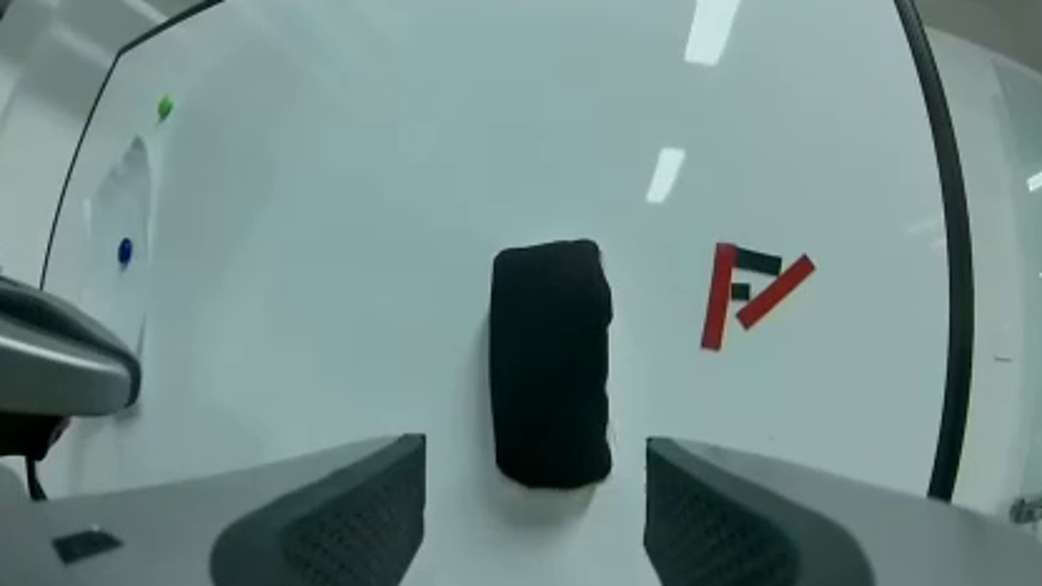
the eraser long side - 0.113 m
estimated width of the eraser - 0.054 m
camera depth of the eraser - 0.162 m
